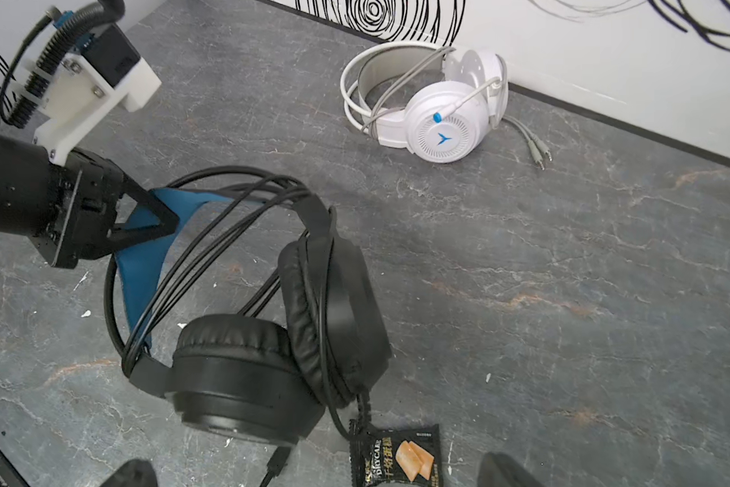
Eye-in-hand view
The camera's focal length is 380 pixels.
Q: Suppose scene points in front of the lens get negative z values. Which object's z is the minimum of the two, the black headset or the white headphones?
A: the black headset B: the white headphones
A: B
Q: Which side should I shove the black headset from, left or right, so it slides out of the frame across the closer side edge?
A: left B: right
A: B
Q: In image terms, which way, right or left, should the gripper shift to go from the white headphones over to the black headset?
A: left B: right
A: A
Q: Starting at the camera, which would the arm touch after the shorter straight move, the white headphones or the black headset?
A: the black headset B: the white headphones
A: A
